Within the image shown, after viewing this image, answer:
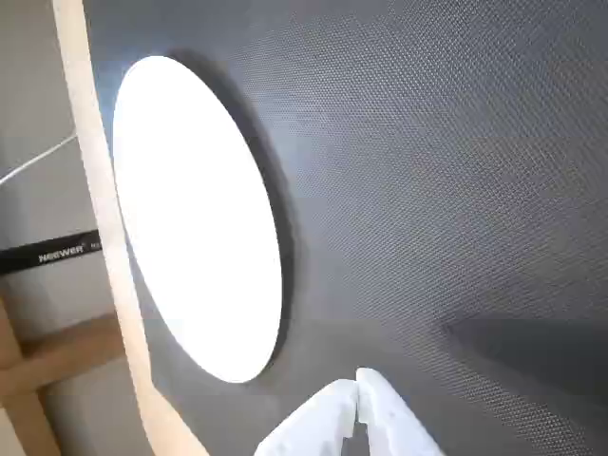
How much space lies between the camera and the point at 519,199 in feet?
0.378
